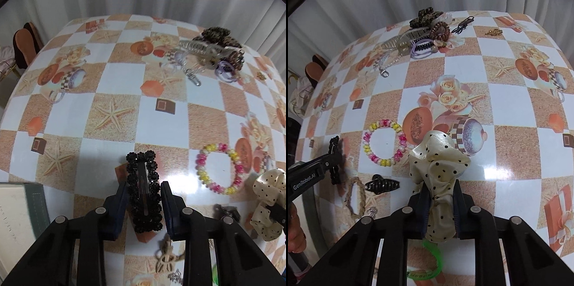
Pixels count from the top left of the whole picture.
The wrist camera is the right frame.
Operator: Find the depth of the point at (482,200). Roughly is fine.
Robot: 13 cm.
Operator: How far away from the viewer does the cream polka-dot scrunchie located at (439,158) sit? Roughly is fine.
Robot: 10 cm.
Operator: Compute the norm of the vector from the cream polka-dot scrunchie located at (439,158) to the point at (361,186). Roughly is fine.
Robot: 14 cm.
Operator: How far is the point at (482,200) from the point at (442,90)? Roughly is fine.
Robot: 15 cm.
